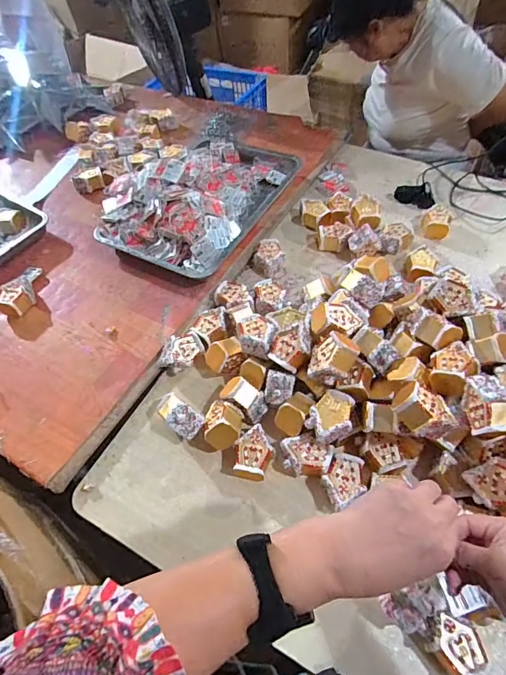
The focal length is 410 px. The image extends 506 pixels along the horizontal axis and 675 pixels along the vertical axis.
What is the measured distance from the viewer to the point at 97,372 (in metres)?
0.783

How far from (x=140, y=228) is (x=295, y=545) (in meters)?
0.814

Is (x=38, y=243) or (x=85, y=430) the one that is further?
(x=38, y=243)

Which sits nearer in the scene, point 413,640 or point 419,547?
point 419,547

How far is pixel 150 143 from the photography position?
1.181m

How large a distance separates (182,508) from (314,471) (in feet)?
0.717

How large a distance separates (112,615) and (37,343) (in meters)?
0.697

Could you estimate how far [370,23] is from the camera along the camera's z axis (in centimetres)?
100.3

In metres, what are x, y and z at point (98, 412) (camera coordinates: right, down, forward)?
(-0.278, 0.135, 0.731)

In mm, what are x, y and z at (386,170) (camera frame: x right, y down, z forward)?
(371, -467, 1131)

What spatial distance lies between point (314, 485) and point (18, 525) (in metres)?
0.445

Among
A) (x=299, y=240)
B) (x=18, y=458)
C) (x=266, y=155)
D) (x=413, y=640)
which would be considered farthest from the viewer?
(x=266, y=155)

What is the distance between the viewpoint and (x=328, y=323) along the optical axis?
67.6 cm

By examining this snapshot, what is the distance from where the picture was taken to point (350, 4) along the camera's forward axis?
1.044 metres

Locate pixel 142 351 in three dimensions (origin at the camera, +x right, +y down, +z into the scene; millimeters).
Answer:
(-218, 28, 797)

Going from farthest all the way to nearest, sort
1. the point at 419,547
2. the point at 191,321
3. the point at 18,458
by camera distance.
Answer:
1. the point at 191,321
2. the point at 18,458
3. the point at 419,547

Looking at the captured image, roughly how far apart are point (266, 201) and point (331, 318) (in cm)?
47.8

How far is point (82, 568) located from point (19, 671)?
437 millimetres

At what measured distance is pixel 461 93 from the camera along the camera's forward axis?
40.76 inches

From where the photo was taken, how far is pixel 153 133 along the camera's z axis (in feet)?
4.051

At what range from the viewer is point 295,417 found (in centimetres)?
67.8

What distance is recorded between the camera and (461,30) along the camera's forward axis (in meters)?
0.991

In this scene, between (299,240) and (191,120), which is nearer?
(299,240)
